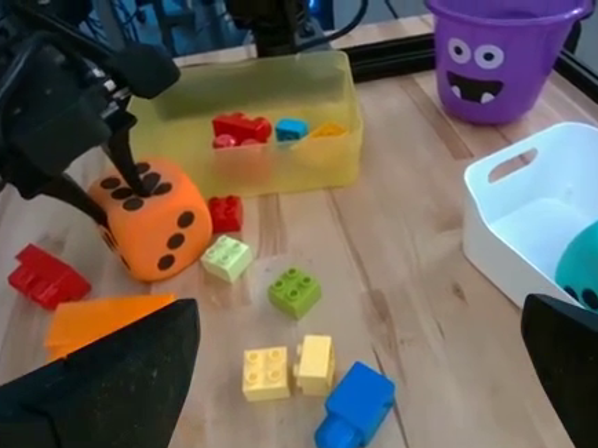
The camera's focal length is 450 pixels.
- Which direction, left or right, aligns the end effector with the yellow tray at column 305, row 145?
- Left.
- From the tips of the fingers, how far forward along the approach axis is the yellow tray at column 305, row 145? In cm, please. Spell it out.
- Thirty-four centimetres.
